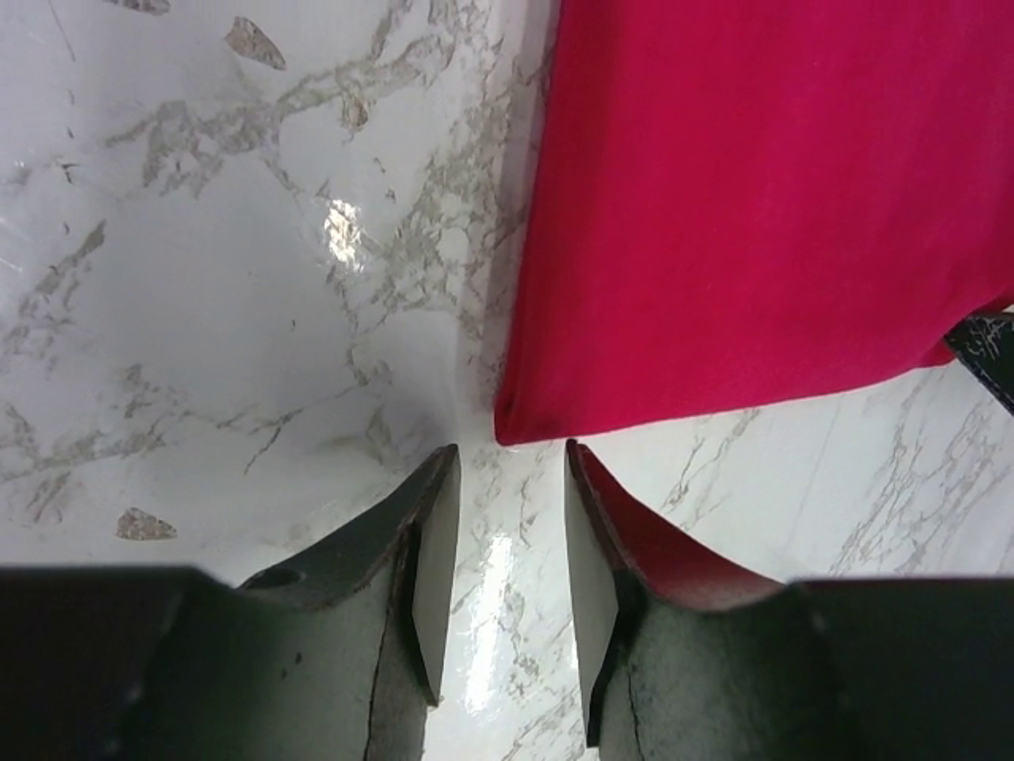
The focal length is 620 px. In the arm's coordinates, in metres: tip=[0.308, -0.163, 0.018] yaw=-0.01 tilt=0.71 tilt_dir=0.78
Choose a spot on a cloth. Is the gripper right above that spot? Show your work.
Cloth: pixel (772, 202)
Going straight down, the gripper lands at: (489, 444)
Error right in the image ≈ 0.084 m
Error up in the image ≈ 0.056 m
Image right, in the arm's axes = (cos(yaw), sin(yaw)) = (cos(-0.01), sin(-0.01)) = (1.000, -0.010)
Image up, in the arm's axes = (-sin(yaw), cos(yaw)) = (0.010, 1.000)
Move = error right × image right + error up × image up = 0.084 × (1.000, -0.010) + 0.056 × (0.010, 1.000) = (0.085, 0.055) m
Goal = tip + move = (0.308, -0.163) + (0.085, 0.055) = (0.393, -0.108) m
Distance to move = √(0.085² + 0.055²) = 0.101 m
Lined up (within 0.02 m)? 0.101 ≥ 0.02, so no
